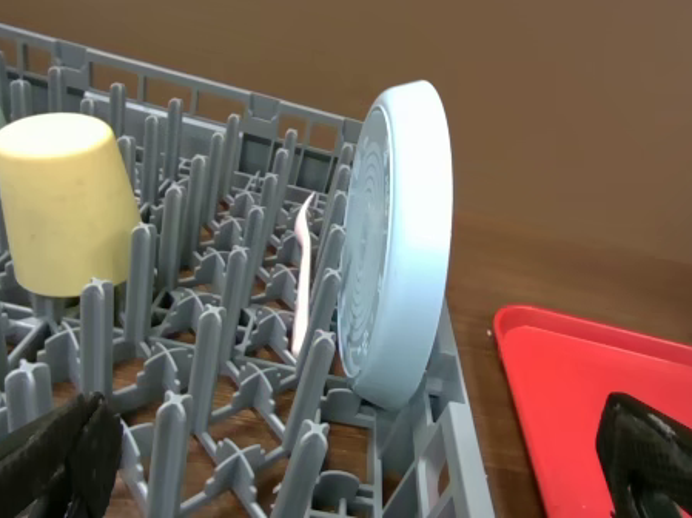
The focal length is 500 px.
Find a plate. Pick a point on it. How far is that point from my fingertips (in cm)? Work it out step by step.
Where the fingertips would meet: at (354, 419), depth ≈ 9.5 cm
Plate: at (393, 241), depth ≈ 20.7 cm
Ahead = object depth - fingertip depth = 20.7 - 9.5 = 11.2 cm
Right of the fingertips ≈ 1.5 cm
Down from the fingertips ≈ -3.4 cm
Straight-line distance = sqrt(ahead^2 + right^2 + down^2) = sqrt(11.2^2 + 1.5^2 + (-3.4)^2) = 11.8 cm
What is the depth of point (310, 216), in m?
0.465
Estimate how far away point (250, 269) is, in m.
0.351
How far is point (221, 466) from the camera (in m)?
0.235
